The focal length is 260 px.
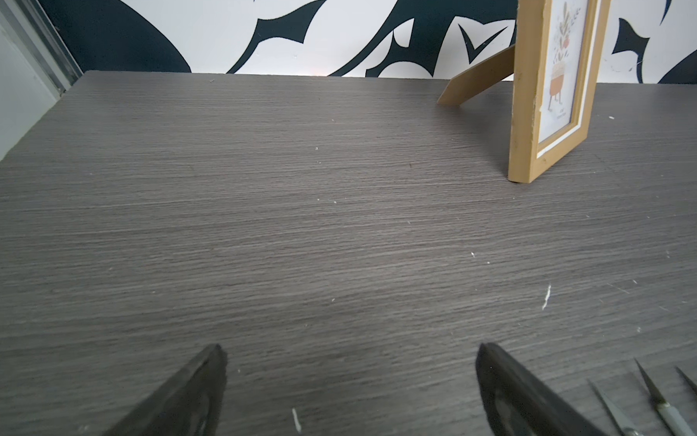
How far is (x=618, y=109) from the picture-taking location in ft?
1.316

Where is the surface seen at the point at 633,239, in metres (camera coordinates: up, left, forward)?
(-0.017, -0.250, 0.230)

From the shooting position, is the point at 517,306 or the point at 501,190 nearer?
the point at 517,306

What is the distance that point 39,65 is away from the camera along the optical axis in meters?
0.307

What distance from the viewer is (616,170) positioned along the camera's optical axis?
0.295m

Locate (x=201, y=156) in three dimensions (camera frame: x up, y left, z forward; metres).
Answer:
(0.054, 0.137, 0.241)

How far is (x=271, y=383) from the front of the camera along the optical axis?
13.6 centimetres

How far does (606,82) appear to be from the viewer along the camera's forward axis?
49.8 centimetres

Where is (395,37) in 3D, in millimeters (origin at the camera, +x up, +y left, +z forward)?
(258, -71, 395)

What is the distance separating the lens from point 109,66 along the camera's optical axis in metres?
0.348

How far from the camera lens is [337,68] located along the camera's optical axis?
0.406 metres

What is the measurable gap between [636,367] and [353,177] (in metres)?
0.226

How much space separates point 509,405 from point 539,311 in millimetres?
129

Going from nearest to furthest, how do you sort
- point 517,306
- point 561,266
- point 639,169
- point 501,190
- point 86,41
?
point 517,306, point 561,266, point 501,190, point 639,169, point 86,41

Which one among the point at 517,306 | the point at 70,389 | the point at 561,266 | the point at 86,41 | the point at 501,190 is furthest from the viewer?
the point at 86,41

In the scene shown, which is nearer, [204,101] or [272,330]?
[272,330]

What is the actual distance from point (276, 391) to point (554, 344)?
170mm

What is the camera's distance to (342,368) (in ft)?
0.471

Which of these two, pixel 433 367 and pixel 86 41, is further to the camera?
pixel 86 41

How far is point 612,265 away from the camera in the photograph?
0.209 m

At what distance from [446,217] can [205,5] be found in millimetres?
387

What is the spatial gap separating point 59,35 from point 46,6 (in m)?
0.027

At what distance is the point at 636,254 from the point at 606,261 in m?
0.036
